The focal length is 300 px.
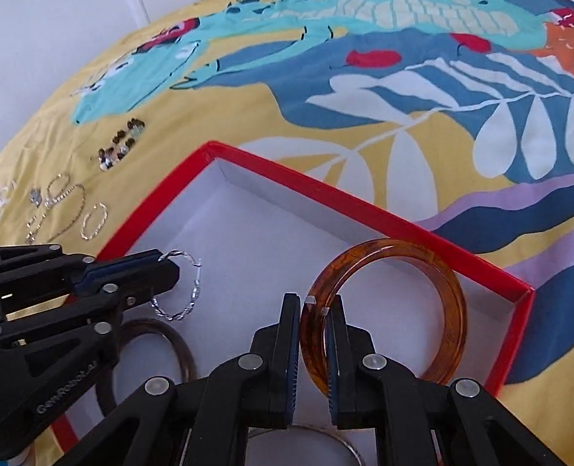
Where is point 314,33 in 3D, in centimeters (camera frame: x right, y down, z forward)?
(3.3, -28.0, 35.8)

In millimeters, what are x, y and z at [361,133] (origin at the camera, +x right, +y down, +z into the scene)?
(55, -75, 214)

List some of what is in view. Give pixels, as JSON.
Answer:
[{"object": "dark brown bangle", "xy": [181, 346]}, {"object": "amber bangle", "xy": [448, 299]}]

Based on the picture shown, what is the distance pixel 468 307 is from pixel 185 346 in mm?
153

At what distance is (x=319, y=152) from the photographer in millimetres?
213

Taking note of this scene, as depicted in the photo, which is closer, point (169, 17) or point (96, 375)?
point (96, 375)

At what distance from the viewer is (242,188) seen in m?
0.209

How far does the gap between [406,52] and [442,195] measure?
0.706 feet

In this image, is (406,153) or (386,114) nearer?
(406,153)

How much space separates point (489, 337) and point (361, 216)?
3.48 inches

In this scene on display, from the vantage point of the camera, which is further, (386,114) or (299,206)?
(386,114)

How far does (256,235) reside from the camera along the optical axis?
0.617 ft

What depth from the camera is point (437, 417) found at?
5.9 cm

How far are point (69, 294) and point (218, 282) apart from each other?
3.80 inches

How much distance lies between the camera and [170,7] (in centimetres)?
153.9

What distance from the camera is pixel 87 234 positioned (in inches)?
9.42

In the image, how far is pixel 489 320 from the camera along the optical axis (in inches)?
4.63

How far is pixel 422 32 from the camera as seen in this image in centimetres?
30.0
